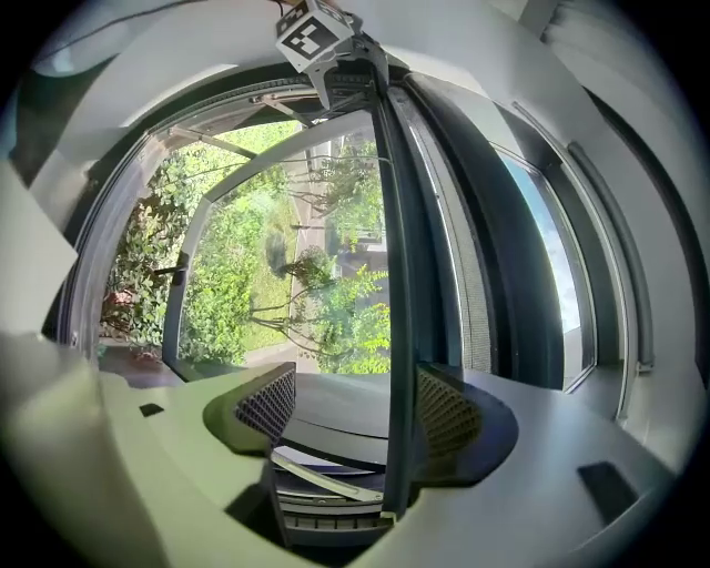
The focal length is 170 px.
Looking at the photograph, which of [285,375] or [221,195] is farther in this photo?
[221,195]

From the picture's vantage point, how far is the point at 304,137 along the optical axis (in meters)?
0.365

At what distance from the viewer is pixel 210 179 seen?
2.064 feet

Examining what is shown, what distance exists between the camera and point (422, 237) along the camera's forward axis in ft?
0.342

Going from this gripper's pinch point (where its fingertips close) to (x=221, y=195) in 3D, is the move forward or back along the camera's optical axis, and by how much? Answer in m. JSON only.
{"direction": "forward", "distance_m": 0.426}

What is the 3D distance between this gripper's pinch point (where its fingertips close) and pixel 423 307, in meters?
0.063

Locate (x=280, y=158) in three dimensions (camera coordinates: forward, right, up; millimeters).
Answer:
(418, -215, 372)

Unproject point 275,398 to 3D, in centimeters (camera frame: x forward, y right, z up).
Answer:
(6.4, -3.5, -5.3)

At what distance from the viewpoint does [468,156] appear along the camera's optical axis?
0.431 ft

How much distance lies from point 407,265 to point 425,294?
0.021 metres

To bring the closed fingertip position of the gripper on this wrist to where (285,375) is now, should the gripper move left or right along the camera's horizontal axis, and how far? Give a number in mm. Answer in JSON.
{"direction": "left", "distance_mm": 26}

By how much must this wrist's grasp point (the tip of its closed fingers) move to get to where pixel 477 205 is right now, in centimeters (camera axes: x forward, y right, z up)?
(1.5, 11.8, 12.1)

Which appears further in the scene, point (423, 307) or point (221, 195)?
point (221, 195)

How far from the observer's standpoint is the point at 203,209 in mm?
525

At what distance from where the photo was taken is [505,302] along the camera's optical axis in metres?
0.101

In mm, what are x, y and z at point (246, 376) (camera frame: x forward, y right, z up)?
(59, -44, -40)

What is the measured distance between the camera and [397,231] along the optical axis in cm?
10.8

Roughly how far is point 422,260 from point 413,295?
2.4 centimetres

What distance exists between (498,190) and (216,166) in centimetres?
112.7

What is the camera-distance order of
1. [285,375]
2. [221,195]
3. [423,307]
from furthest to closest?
[221,195]
[423,307]
[285,375]

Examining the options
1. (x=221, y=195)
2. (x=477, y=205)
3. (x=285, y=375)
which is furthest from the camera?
(x=221, y=195)

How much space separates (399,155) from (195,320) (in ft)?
3.120

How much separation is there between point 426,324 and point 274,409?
9.2cm

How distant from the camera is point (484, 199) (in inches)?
4.70

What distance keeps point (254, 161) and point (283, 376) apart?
61.8cm

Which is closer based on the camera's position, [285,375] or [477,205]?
[285,375]

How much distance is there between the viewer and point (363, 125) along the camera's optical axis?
1.093ft
